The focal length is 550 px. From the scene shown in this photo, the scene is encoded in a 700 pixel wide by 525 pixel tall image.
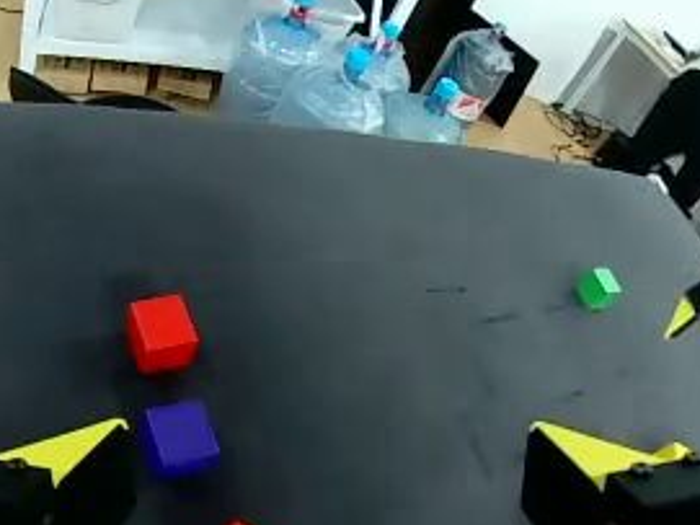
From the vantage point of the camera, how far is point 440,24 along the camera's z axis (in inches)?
74.14

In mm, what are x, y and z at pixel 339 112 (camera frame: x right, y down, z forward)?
(-23, -357, 1264)

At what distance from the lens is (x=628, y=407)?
0.444 m

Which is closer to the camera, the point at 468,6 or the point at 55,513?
the point at 55,513

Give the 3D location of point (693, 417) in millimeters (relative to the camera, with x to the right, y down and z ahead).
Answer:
(369, 171, 483)

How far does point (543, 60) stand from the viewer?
2651 mm

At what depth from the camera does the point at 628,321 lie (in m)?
0.533

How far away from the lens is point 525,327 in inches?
17.60

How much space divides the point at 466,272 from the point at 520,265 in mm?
77

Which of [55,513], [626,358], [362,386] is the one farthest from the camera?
[626,358]

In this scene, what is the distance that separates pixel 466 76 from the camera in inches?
81.77

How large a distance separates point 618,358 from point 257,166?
15.11 inches

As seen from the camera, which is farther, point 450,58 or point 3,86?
point 450,58

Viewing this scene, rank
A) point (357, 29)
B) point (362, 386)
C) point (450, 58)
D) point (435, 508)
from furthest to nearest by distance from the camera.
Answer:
point (450, 58)
point (357, 29)
point (362, 386)
point (435, 508)

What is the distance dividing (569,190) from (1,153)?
0.628 m

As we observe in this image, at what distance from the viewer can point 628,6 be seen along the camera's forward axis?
2.424 metres

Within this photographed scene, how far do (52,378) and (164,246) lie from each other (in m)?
0.118

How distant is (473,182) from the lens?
0.559m

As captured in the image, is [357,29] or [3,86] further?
[357,29]

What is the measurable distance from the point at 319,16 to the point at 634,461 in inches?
64.97

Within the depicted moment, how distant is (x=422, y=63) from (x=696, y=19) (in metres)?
1.993

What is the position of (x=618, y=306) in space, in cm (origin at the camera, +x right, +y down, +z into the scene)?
(29.3, 5.1, 54.2)

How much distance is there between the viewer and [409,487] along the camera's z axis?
30.8 centimetres
